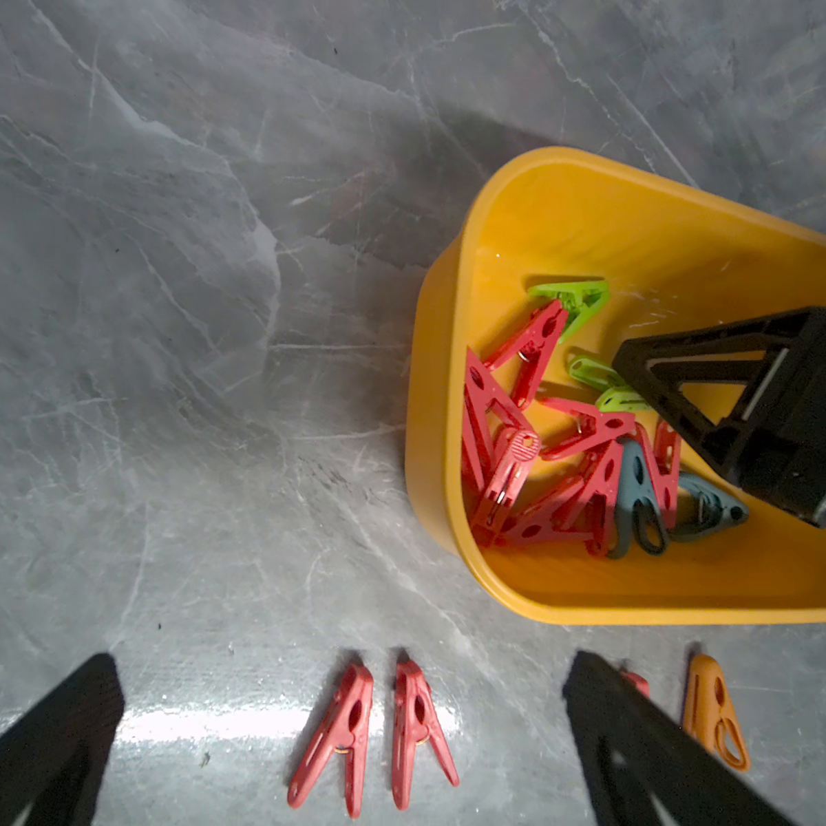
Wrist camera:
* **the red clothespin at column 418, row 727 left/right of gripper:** Right.
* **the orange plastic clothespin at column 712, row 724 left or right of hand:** Right.
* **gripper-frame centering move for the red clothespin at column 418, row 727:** Right 2.8 centimetres, down 11.8 centimetres.
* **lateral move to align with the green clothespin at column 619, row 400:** Right 14.0 centimetres.
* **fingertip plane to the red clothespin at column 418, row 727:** 6.0 centimetres.
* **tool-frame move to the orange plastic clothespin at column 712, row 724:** Right 19.6 centimetres, down 16.6 centimetres, forward 9.0 centimetres.
